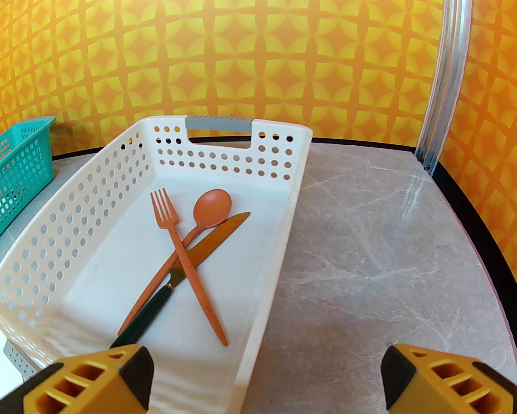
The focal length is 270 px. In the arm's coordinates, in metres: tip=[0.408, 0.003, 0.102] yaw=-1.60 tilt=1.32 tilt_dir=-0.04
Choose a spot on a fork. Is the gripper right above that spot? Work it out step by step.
Fork: at (198, 283)
Where the gripper would land: (260, 400)
Offset right in the picture ≈ -0.052 m
Offset up in the picture ≈ 0.093 m
Picture right, in the arm's axes = (cos(yaw), sin(yaw)) = (cos(-1.60), sin(-1.60)) = (-0.029, -1.000)
Picture up, in the arm's axes = (-sin(yaw), cos(yaw)) = (1.000, -0.029)
Move = offset right × picture right + offset up × picture up = -0.052 × (-0.029, -1.000) + 0.093 × (1.000, -0.029) = (0.095, 0.049) m
Target = tip + move = (0.408, 0.003) + (0.095, 0.049) = (0.503, 0.052) m
Distance to move = √(0.095² + 0.049²) = 0.107 m
Lined up (within 0.02 m)? 0.107 ≥ 0.02, so no
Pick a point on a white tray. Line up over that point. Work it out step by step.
White tray: at (301, 162)
Where the gripper would land: (260, 400)
Offset right in the picture ≈ 0.030 m
Offset up in the picture ≈ 0.153 m
Picture right, in the arm's axes = (cos(yaw), sin(yaw)) = (cos(-1.60), sin(-1.60)) = (-0.029, -1.000)
Picture up, in the arm's axes = (-sin(yaw), cos(yaw)) = (1.000, -0.029)
Move = offset right × picture right + offset up × picture up = 0.030 × (-0.029, -1.000) + 0.153 × (1.000, -0.029) = (0.152, -0.034) m
Target = tip + move = (0.408, 0.003) + (0.152, -0.034) = (0.560, -0.031) m
Distance to move = √(0.152² + (-0.034)²) = 0.156 m
Lined up before moving (within 0.02 m)? 0.156 ≥ 0.02, so no
